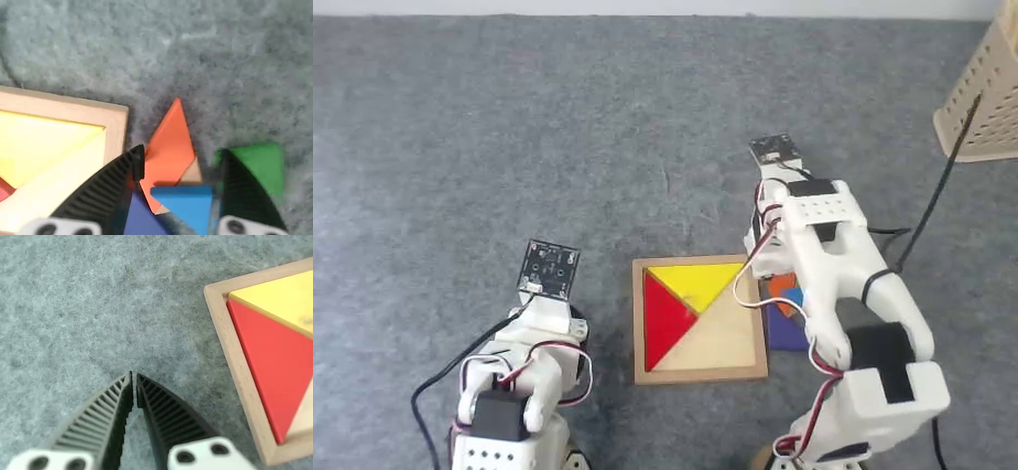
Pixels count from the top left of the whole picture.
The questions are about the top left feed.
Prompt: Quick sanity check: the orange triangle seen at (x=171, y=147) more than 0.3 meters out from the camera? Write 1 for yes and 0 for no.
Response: 0

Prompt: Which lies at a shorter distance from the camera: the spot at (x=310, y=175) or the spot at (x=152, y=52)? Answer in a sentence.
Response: The closer one is the spot at (x=152, y=52).

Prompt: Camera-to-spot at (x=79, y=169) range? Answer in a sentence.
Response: It's about 0.131 meters away.

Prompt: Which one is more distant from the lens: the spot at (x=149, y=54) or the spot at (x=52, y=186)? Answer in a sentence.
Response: The spot at (x=52, y=186) is deeper.

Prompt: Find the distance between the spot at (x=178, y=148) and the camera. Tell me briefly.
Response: Close to 0.120 meters.

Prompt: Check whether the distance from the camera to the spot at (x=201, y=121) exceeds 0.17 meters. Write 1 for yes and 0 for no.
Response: 0

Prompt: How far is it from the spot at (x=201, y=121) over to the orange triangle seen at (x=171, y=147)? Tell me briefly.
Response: Straight line: 0.021 meters.

